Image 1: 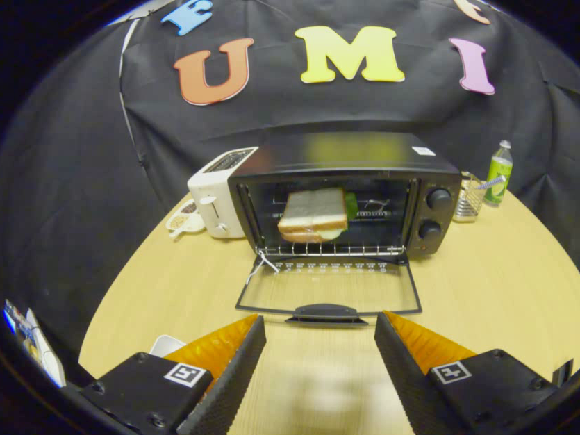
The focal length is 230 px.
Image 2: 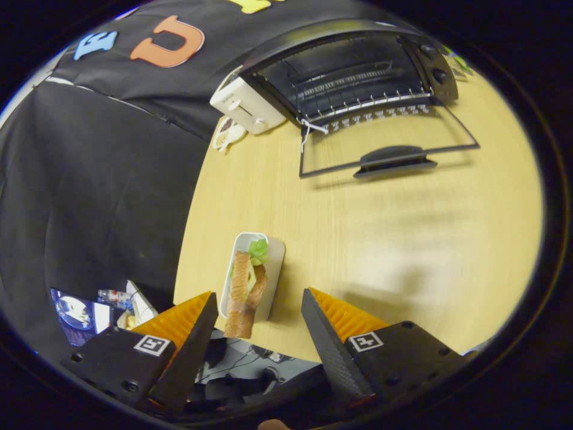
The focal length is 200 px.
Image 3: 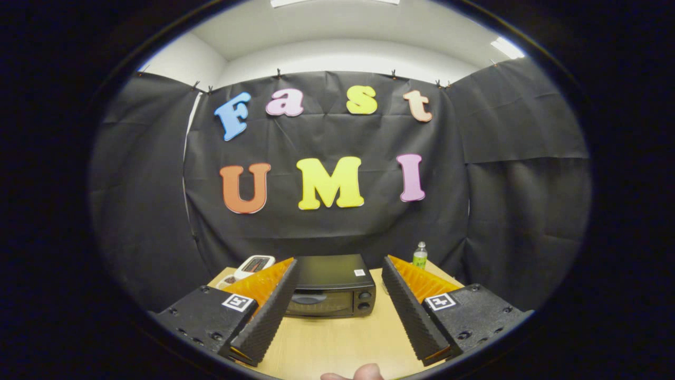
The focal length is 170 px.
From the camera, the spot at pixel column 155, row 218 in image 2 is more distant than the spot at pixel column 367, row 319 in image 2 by 66.2 cm.
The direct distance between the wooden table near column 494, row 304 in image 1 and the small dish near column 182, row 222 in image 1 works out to 71.1 cm.
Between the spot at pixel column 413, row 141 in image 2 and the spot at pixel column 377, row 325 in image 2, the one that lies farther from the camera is the spot at pixel column 413, row 141 in image 2.
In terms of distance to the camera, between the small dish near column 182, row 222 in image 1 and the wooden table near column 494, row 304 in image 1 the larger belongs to the small dish.
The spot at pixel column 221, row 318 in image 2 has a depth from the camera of 30.2 cm.
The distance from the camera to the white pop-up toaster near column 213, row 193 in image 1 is 41.3 cm.
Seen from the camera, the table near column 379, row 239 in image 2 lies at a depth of 21.4 cm.
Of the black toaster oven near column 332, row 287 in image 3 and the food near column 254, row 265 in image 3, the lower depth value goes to the black toaster oven.
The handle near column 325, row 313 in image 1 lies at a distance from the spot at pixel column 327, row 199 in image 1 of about 19.6 cm.
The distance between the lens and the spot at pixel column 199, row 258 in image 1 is 45.3 cm.
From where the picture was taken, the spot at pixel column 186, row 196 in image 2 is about 85.2 cm away.
